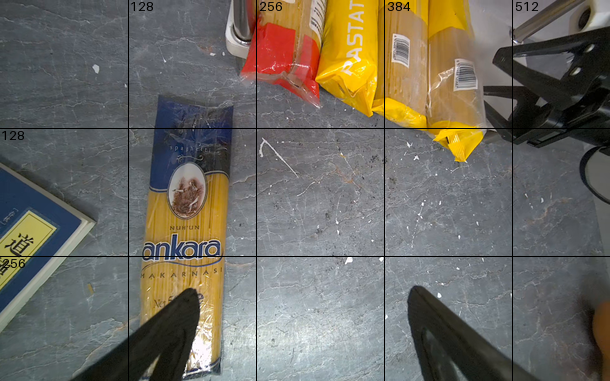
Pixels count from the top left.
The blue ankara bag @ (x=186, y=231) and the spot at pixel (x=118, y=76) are 19.5cm apart.
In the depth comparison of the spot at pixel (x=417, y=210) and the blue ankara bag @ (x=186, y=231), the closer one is the blue ankara bag @ (x=186, y=231).
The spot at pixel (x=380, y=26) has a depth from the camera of 26.2cm.
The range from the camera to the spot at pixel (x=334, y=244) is 29.0cm.
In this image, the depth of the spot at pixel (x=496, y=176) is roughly 40.7cm.
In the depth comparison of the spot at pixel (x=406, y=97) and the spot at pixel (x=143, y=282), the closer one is the spot at pixel (x=143, y=282).
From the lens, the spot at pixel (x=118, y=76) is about 25.2cm away.
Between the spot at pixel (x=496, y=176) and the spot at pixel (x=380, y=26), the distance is 35.3cm.
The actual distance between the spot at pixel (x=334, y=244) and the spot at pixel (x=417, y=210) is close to 15.3cm.
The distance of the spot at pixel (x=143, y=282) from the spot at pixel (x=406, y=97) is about 33.2cm.
